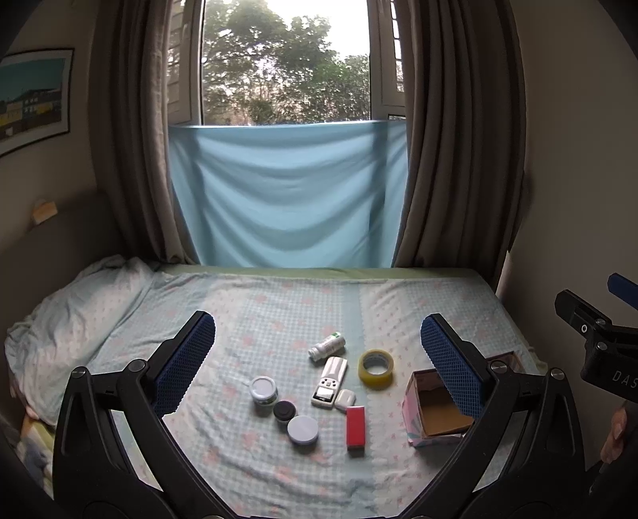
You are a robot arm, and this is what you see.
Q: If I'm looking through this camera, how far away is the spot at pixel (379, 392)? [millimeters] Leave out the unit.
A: 547
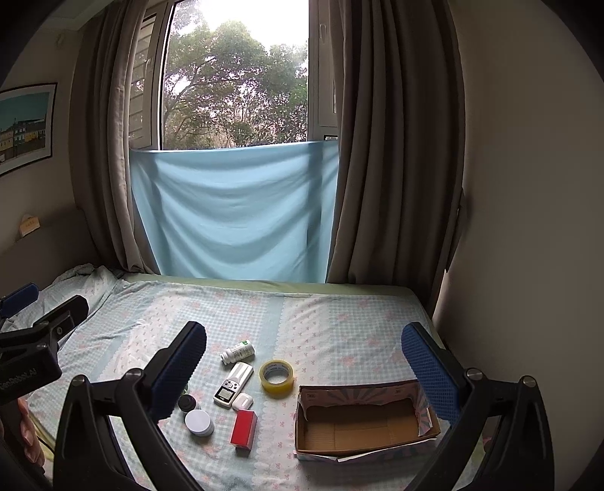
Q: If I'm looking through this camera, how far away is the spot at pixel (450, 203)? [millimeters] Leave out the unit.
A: 813
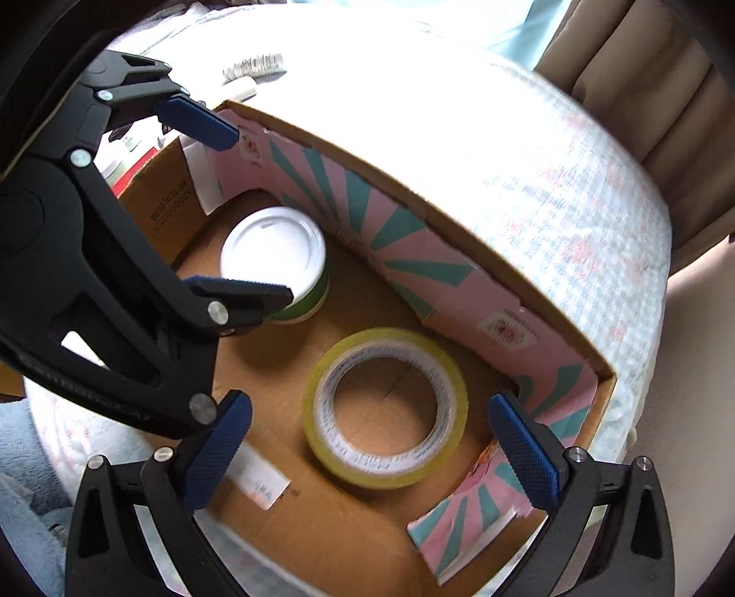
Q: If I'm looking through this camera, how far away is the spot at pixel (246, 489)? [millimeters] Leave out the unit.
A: 109
